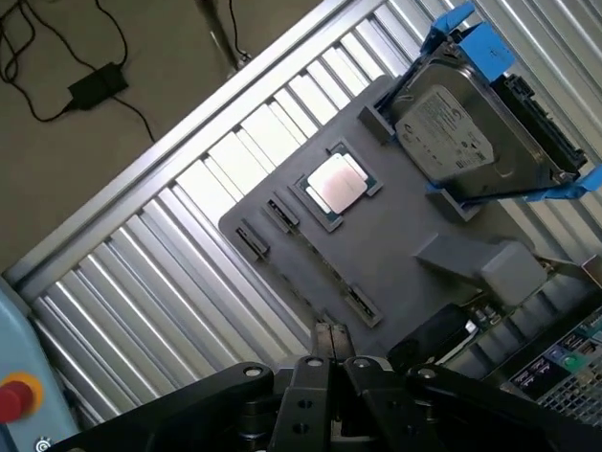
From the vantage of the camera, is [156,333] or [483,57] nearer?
[483,57]

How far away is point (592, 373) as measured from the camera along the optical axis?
0.29 metres

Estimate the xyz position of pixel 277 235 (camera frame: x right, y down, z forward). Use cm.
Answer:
(-2.2, 0.8, 34.5)

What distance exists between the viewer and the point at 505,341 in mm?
351

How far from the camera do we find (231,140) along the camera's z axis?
0.35 meters

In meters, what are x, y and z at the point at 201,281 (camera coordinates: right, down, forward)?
(-0.093, 0.052, 0.352)

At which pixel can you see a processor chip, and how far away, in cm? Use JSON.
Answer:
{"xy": [336, 182], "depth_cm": 33.0}

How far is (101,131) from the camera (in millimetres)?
1213

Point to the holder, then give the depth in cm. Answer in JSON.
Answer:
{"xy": [396, 235], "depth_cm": 34.6}

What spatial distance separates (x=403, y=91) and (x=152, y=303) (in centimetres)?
28.3

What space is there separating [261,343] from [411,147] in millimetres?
222

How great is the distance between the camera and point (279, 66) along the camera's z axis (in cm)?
34.9

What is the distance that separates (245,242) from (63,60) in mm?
1266

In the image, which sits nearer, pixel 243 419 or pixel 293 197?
pixel 243 419

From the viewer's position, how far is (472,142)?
238 mm

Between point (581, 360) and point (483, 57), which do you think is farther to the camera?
point (581, 360)

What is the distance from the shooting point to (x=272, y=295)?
0.35 metres

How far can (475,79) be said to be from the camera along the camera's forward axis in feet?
0.65

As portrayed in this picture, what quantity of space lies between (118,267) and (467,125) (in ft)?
1.03
